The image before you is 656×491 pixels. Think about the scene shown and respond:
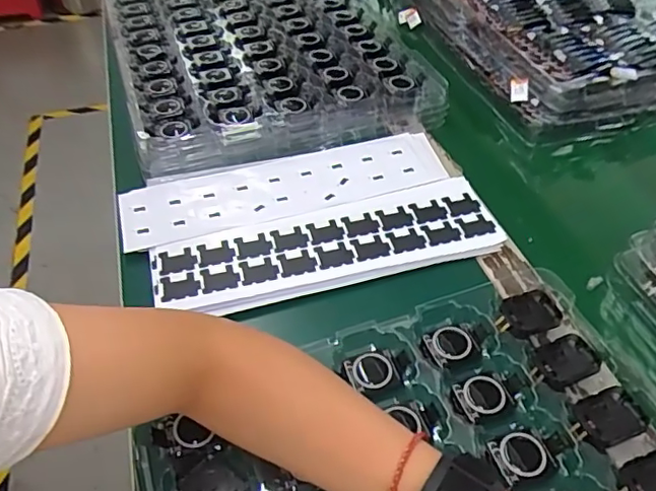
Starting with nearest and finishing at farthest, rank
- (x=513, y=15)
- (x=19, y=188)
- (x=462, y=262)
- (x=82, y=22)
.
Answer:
(x=462, y=262)
(x=513, y=15)
(x=19, y=188)
(x=82, y=22)

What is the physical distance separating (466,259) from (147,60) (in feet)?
1.416

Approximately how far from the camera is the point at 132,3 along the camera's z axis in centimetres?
74.4

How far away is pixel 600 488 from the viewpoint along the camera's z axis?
0.342 m

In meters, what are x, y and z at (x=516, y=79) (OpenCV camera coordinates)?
(0.213, -0.188, 0.649)

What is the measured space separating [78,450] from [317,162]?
890 mm

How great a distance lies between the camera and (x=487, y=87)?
2.354 ft

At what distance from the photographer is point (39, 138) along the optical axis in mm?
1787

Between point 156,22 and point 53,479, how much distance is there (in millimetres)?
894

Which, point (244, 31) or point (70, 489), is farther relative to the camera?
point (70, 489)

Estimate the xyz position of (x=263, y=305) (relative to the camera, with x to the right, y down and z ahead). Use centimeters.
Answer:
(-5.1, 4.8, 45.7)

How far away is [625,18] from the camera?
2.283 ft

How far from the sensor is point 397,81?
2.067 feet

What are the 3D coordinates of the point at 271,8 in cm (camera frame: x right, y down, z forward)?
(-7.2, -30.3, 73.2)

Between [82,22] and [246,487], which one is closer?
[246,487]

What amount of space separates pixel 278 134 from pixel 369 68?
5.89 inches

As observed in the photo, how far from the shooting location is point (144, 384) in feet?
1.008

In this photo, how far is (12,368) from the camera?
225 mm

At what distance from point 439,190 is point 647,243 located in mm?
180

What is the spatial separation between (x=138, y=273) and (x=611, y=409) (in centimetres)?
38.6

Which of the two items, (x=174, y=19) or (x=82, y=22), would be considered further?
(x=82, y=22)

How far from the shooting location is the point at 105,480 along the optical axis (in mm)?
1137

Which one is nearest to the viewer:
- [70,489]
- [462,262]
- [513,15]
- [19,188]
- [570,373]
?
[570,373]
